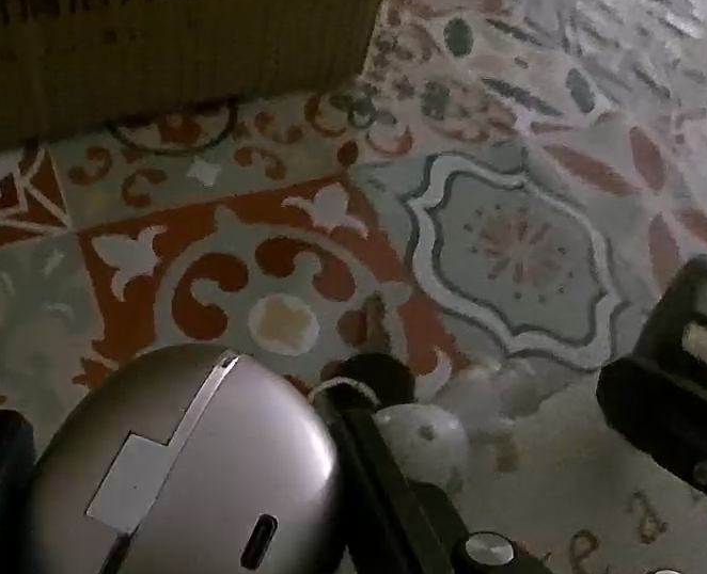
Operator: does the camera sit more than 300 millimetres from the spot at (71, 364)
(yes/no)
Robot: no
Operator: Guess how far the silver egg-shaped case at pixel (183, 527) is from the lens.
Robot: about 85 millimetres
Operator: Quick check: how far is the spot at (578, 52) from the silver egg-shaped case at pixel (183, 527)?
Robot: about 335 millimetres
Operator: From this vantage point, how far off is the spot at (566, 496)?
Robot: about 169 millimetres
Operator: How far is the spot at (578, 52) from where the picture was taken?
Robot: about 337 millimetres
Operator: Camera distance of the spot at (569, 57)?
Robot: about 331 millimetres
